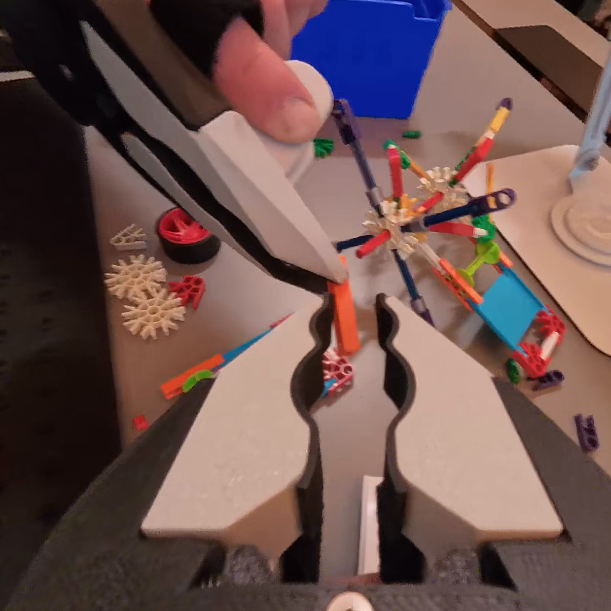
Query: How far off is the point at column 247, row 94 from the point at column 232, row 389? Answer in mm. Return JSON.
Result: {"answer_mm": 93}
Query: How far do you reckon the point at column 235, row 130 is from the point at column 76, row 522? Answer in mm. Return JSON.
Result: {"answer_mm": 106}
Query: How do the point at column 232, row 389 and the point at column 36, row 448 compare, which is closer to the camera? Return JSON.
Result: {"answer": "point at column 232, row 389"}
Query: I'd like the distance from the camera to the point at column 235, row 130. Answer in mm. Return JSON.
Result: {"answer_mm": 128}
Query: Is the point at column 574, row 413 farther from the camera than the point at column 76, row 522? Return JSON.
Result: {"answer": true}
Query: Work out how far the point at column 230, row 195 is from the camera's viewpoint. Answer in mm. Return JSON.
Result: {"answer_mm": 135}
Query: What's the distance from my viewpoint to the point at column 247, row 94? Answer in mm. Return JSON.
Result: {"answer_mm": 134}
